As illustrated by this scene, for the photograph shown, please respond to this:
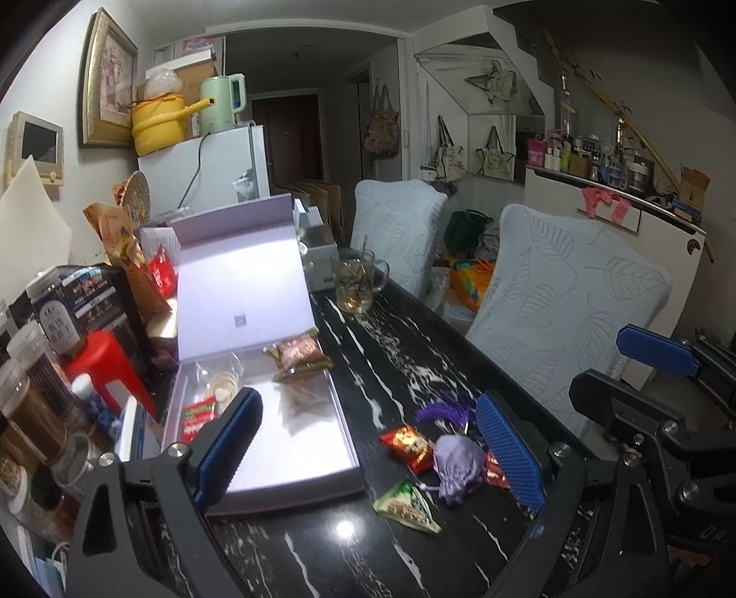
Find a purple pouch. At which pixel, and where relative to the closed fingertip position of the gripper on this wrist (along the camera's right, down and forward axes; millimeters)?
(459, 466), offset (94, 121, 113)

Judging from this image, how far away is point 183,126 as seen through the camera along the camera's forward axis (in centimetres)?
71.8

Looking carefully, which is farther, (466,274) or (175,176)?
(466,274)

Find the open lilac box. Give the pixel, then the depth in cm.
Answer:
(295, 453), 29.8 cm

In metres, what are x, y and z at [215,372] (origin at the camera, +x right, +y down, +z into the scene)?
(-0.212, 0.086, 0.351)

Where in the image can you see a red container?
[108, 364]

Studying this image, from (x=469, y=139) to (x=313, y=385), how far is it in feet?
7.841

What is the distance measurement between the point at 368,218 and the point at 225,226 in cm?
59.3

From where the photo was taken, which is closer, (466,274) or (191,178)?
(191,178)

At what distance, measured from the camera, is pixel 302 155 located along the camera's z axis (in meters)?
3.374

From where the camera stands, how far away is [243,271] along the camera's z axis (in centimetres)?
42.6

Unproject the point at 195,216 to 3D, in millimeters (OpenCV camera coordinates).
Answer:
(-293, -162, 399)

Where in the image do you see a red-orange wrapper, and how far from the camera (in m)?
(411, 443), 0.280 m

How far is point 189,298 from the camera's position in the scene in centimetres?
39.5

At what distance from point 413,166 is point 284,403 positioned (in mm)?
1945

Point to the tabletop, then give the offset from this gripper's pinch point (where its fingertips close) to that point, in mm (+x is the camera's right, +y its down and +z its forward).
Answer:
[414, 350], offset (80, 29, 328)

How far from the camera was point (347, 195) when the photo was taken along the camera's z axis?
339.1 centimetres

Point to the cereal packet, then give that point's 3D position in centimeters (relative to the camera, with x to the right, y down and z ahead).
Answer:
[298,353], at (-8.2, 5.1, 33.2)

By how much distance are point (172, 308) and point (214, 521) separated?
1.249 feet

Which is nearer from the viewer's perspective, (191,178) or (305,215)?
(305,215)

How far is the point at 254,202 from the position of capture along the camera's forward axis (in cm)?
42.7

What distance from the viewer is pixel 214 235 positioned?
44.5 centimetres

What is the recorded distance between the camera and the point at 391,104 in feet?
5.968
